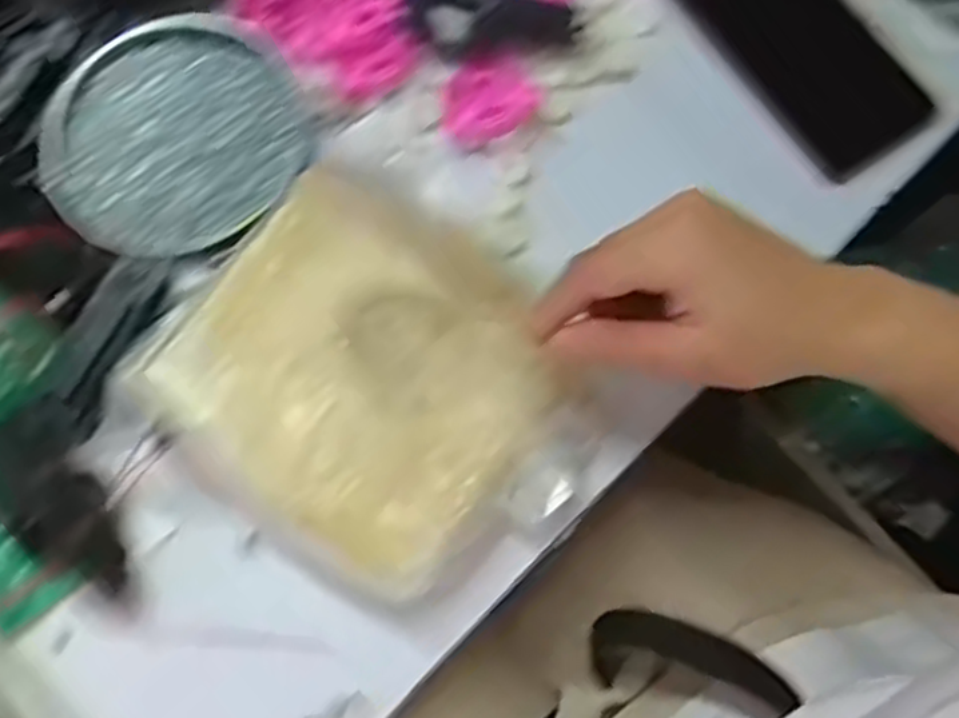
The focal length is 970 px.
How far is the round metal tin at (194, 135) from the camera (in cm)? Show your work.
Opposite edges: (38, 140), (316, 140)
True size ≈ 14.8 cm
Size in the image = 316 − 38 = 278 px
Distance = focal length × true size / size in the image = 970 × 14.8 / 278 = 51.6 cm
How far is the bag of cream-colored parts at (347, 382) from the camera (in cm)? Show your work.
Opposite edges: (233, 252), (523, 514)
True size ≈ 18.8 cm
Size in the image = √((523 − 233)² + (514 − 252)²) = 391 px
Distance = focal length × true size / size in the image = 970 × 18.8 / 391 = 46.6 cm
